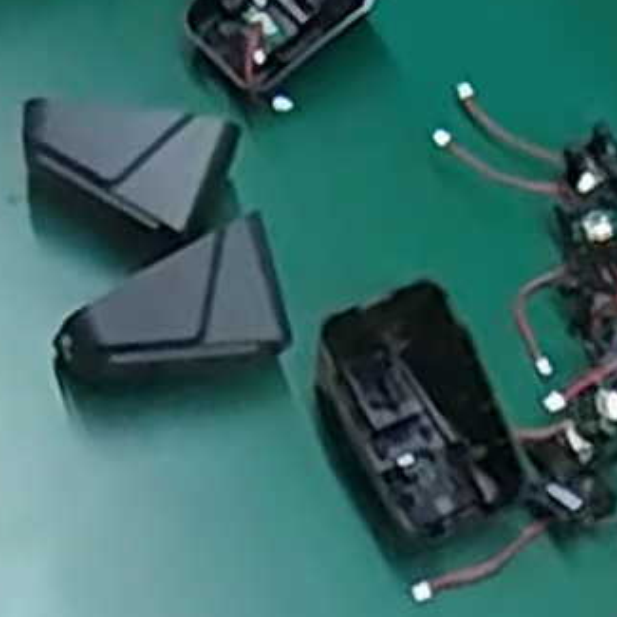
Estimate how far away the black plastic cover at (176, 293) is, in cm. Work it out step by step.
Edge pixels: (53, 341), (279, 284)
Actual size ≈ 7.1 cm
Apparent size = sqrt((279 - 53)^2 + (341 - 284)^2) = 233 px
Focal length ≈ 1500 px
Depth = focal length * actual size / apparent size = 1500 * 7.1 / 233 = 45.7 cm
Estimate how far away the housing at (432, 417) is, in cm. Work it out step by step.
Edge pixels: (361, 304), (459, 535)
Actual size ≈ 7.4 cm
Apparent size = sqrt((459 - 361)^2 + (535 - 304)^2) = 251 px
Depth = focal length * actual size / apparent size = 1500 * 7.4 / 251 = 44.2 cm
